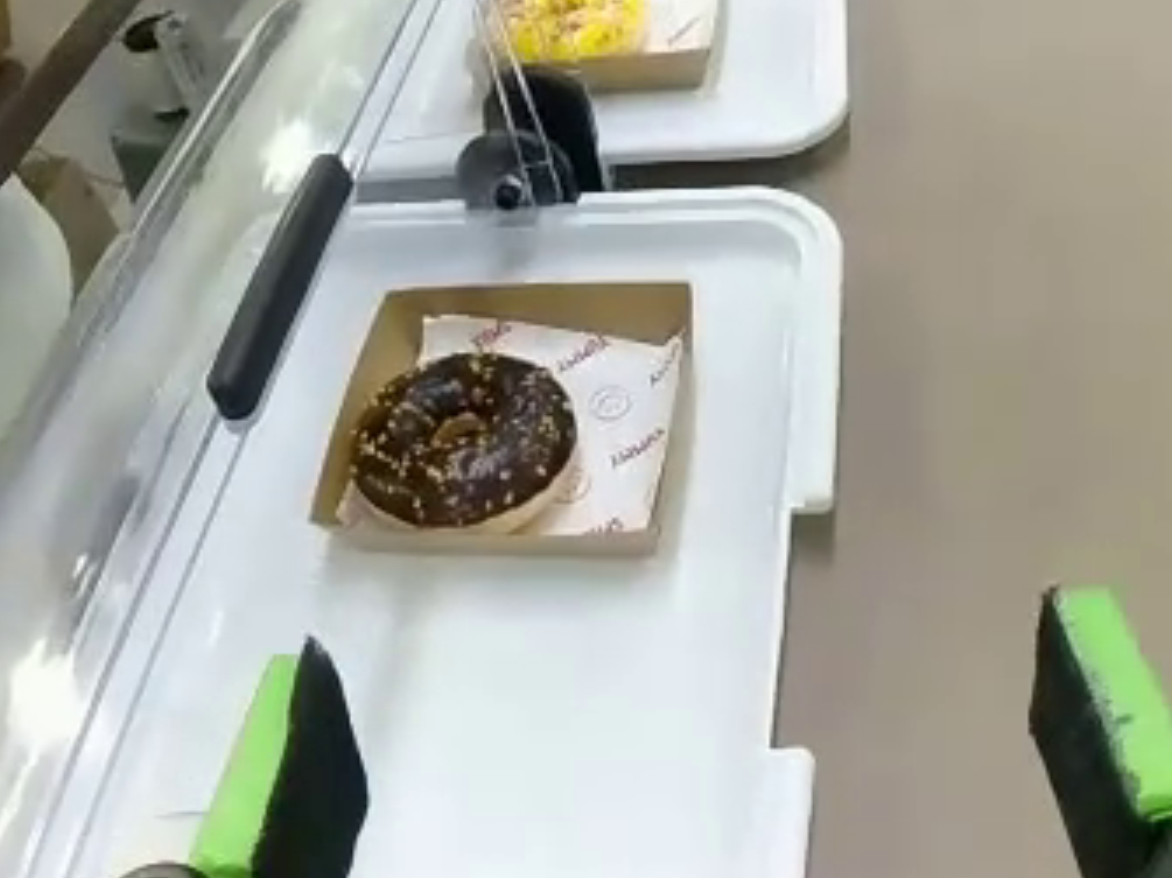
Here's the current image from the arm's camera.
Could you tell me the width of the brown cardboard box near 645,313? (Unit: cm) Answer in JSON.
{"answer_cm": 14.7}
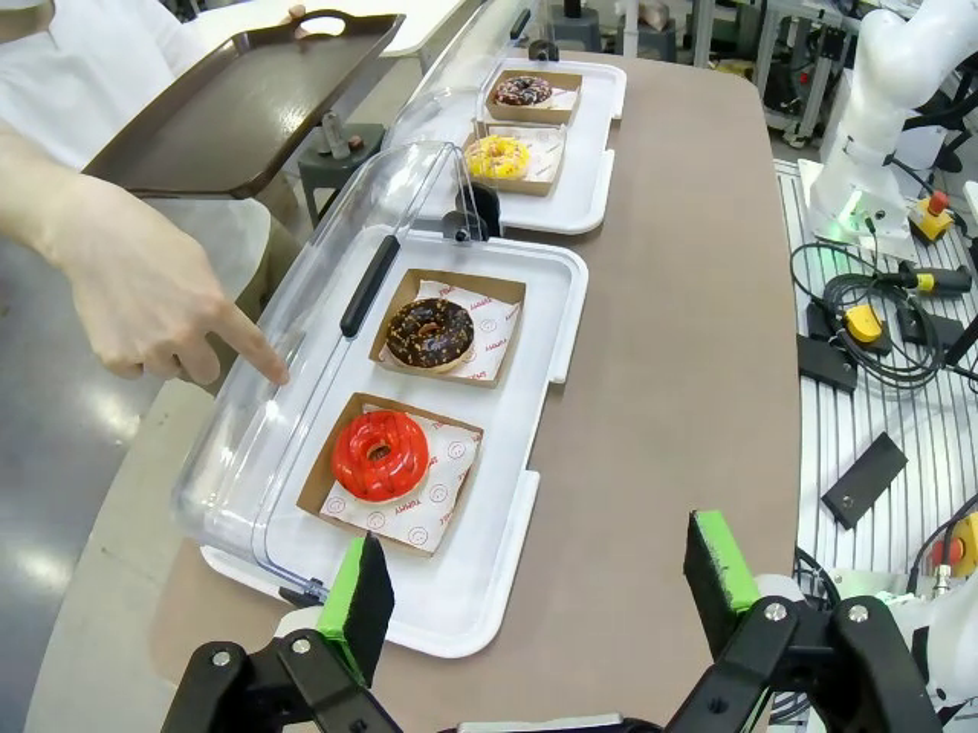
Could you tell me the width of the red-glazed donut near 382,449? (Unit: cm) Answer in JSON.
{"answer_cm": 9.1}
